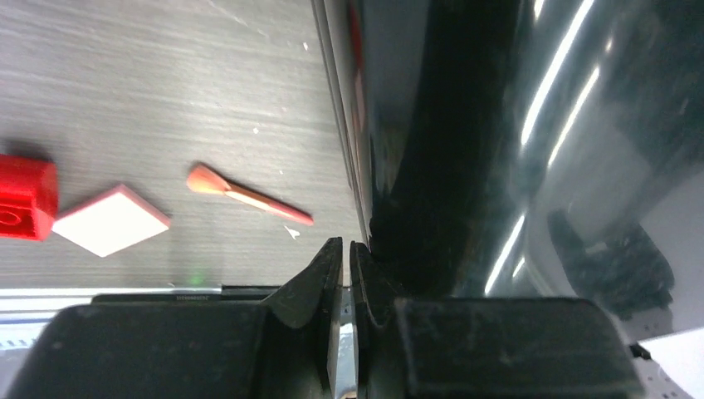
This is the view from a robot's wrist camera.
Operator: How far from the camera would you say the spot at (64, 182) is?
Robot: 10.5 inches
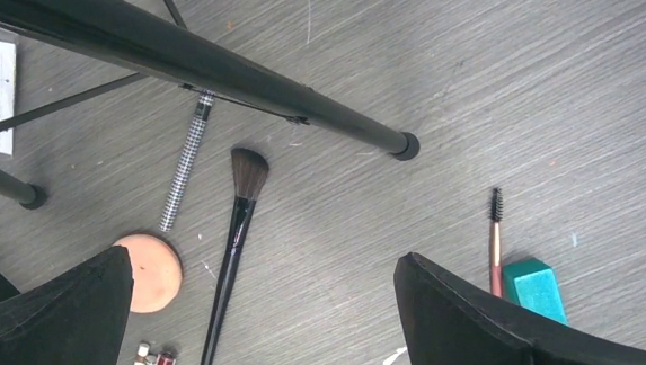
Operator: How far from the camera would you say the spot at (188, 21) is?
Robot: 13.0 inches
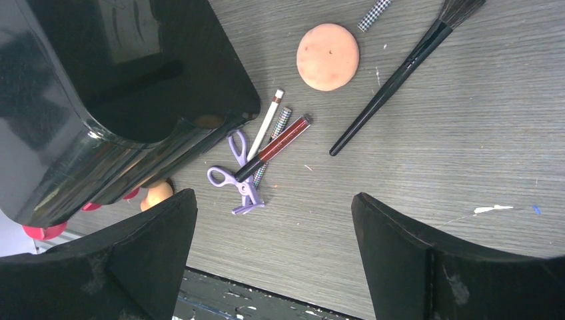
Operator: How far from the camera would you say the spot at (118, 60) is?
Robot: 6.9 inches
